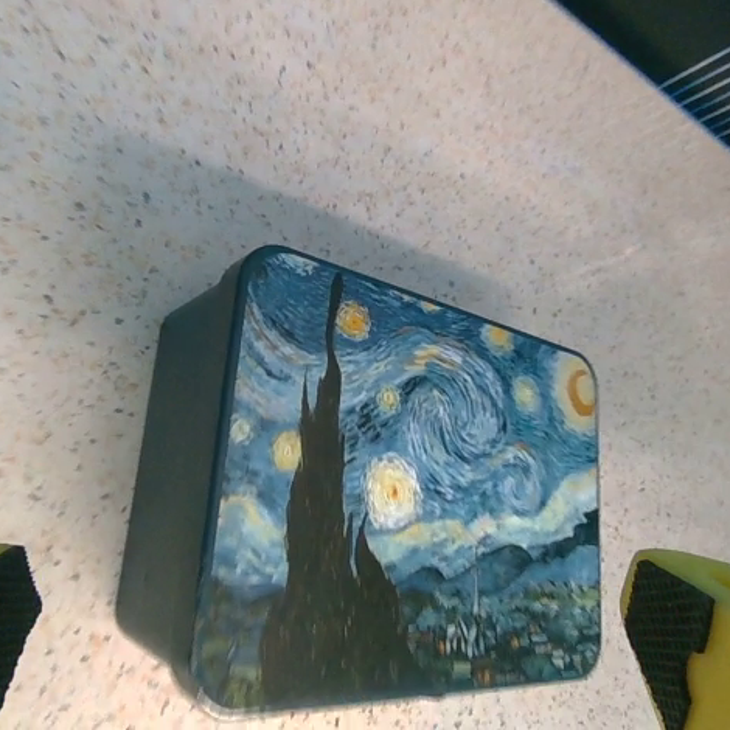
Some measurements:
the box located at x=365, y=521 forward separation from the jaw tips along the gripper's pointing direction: 0.073m
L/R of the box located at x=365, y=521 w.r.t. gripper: right
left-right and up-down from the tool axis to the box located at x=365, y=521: right: 0.013m, down: 0.054m
